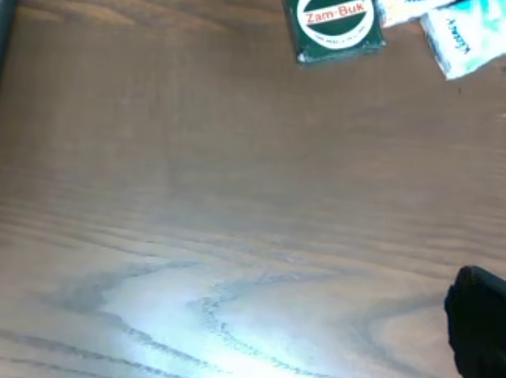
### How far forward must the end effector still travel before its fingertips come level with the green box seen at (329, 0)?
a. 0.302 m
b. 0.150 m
a

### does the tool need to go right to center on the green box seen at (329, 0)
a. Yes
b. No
a

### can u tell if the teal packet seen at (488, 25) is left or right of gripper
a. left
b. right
b

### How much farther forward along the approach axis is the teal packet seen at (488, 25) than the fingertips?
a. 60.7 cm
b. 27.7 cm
b

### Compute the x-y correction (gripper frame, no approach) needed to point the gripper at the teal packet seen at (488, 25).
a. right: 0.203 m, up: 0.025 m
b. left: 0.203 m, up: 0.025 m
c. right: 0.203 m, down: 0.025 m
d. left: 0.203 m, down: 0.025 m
c

